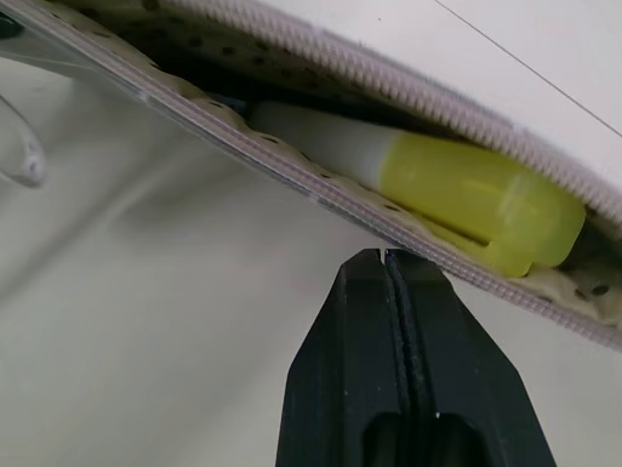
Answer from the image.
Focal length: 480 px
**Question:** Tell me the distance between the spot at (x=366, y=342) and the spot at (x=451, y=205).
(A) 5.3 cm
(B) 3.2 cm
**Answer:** (B) 3.2 cm

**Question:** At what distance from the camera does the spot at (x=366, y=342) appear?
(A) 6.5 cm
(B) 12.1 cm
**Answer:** (A) 6.5 cm

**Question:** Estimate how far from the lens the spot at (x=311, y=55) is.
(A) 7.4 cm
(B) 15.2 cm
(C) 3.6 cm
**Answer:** (A) 7.4 cm

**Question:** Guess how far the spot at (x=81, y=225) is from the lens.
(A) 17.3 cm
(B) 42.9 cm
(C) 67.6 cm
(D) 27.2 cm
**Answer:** (A) 17.3 cm

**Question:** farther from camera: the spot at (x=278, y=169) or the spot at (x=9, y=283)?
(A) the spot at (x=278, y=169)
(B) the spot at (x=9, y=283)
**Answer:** (B) the spot at (x=9, y=283)

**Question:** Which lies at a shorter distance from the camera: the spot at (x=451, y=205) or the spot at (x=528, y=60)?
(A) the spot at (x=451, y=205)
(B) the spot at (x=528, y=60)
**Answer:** (A) the spot at (x=451, y=205)

